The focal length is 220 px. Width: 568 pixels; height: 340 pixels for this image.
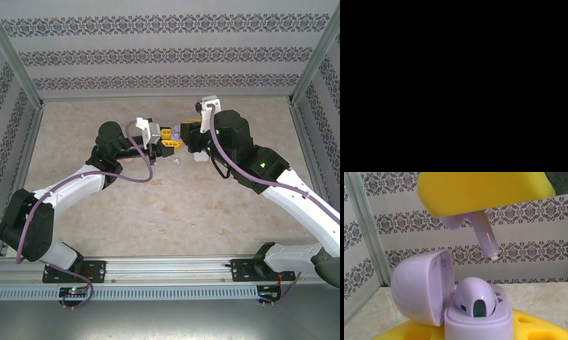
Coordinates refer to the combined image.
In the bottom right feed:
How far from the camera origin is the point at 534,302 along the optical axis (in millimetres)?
571

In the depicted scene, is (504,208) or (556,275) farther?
(556,275)

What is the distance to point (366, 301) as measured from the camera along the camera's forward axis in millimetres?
753

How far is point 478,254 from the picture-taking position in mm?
727

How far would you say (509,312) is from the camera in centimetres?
6.2

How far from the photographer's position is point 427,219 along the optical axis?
28.13 inches

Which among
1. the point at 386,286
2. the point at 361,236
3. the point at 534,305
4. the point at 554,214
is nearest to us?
the point at 534,305

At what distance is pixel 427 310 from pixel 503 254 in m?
0.661

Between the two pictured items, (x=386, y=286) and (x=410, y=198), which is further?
(x=386, y=286)

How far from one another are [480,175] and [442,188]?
0.014 m

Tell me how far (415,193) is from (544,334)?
2.204ft

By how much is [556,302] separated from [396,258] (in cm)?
54.9

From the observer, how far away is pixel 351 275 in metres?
0.715

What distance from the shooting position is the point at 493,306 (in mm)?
63

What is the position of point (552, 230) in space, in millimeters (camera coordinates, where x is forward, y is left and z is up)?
(628, -289, 75)

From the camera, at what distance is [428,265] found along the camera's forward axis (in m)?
0.066

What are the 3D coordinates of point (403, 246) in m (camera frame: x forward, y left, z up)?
(0.785, 0.181, 0.034)
